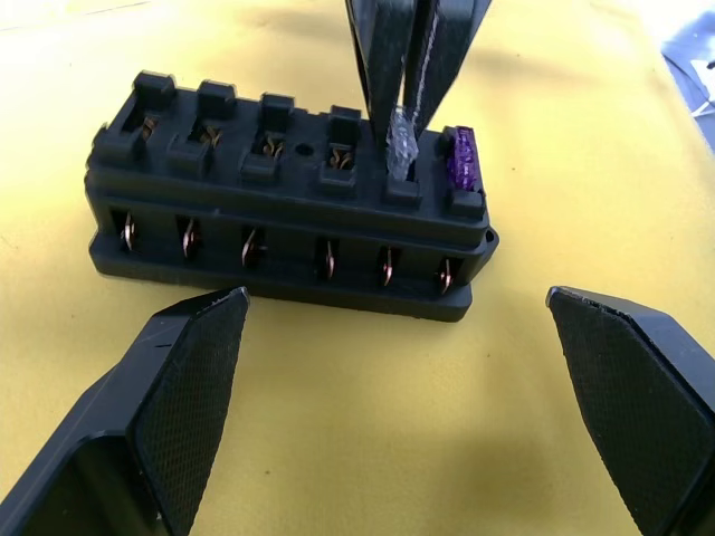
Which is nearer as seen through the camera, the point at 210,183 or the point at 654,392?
the point at 654,392

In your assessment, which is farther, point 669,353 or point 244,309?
point 244,309

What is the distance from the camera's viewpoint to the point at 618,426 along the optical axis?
0.245ft

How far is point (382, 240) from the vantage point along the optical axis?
0.099 m

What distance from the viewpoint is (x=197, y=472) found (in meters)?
0.070

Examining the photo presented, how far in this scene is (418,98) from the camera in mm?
97

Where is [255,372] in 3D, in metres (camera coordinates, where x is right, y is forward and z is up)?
(-0.023, 0.100, -0.025)

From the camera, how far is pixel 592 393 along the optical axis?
0.270ft

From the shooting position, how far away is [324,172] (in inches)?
3.72

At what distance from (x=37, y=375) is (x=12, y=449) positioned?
0.015 metres

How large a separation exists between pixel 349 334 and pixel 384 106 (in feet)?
0.179

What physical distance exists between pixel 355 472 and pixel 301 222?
0.180 feet

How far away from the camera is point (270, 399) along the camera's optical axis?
9.7cm

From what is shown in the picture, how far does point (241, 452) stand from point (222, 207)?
0.053 metres

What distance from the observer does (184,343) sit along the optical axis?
0.225ft

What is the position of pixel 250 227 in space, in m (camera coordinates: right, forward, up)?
(-0.024, 0.100, 0.009)

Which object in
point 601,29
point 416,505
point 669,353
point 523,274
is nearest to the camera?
point 669,353

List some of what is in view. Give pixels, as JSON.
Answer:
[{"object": "grey-clear fuse", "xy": [400, 140]}]
